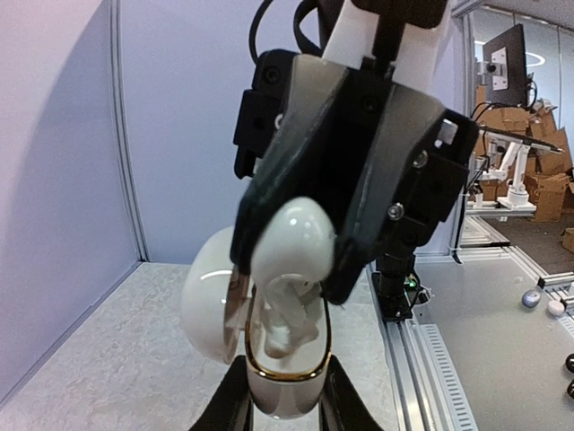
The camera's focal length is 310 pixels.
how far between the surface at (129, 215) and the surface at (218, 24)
Just about 651 millimeters.

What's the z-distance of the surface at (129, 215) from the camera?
The camera is 922 millimeters from the surface at (129, 215).

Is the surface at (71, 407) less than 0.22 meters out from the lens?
No.

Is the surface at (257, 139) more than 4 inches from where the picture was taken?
Yes.

